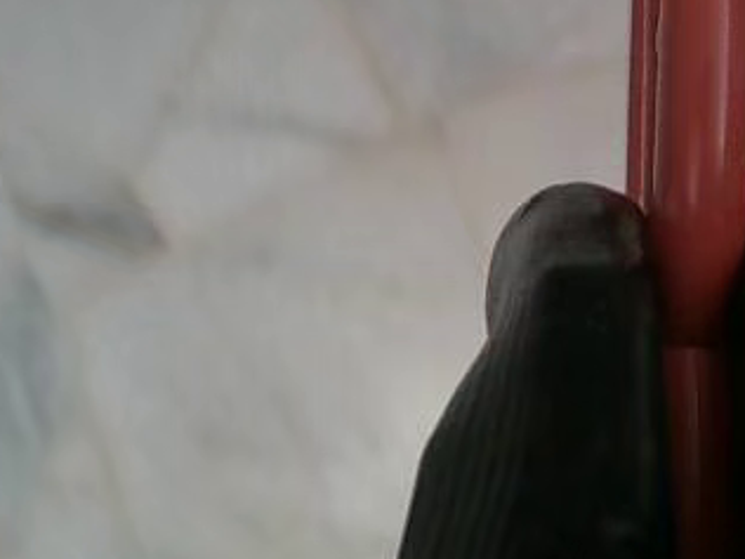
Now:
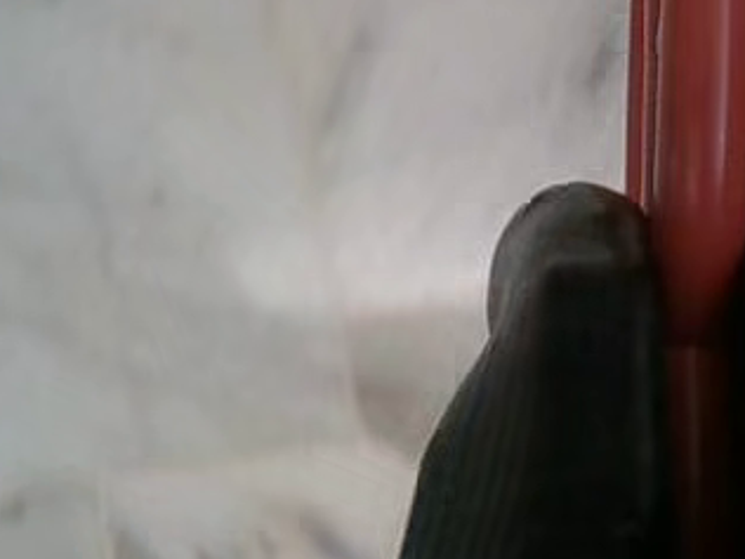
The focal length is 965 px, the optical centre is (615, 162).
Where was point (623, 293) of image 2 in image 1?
on the gripper
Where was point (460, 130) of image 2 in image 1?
hidden
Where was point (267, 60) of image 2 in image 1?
[472, 298]
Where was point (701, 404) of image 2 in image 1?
on the gripper
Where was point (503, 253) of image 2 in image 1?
on the gripper
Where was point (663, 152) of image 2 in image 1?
on the gripper
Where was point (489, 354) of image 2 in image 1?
on the gripper
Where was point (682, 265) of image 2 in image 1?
on the gripper
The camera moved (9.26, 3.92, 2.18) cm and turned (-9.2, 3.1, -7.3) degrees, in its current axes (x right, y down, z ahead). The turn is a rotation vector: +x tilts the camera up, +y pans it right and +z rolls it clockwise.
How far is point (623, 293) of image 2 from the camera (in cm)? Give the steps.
Match in image 1: it moves with the camera, so can't triangulate
Depth by eye ≈ 7.1 cm
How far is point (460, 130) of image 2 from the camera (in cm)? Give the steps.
Match in image 1: hidden, so can't triangulate
Depth by eye ≈ 63.0 cm
